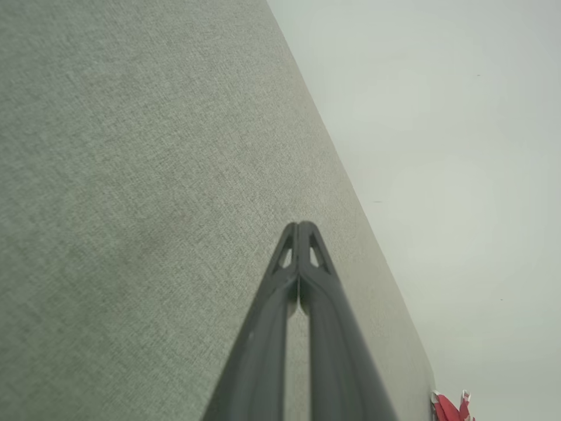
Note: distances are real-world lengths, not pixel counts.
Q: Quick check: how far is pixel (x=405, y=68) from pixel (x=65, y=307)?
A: 59.9 centimeters.
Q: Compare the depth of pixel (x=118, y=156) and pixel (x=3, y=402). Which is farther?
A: Pixel (x=118, y=156).
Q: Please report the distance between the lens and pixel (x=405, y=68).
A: 52.1 centimeters.
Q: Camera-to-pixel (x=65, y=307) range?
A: 11.5 centimeters.
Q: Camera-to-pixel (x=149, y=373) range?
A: 13.3 centimeters.
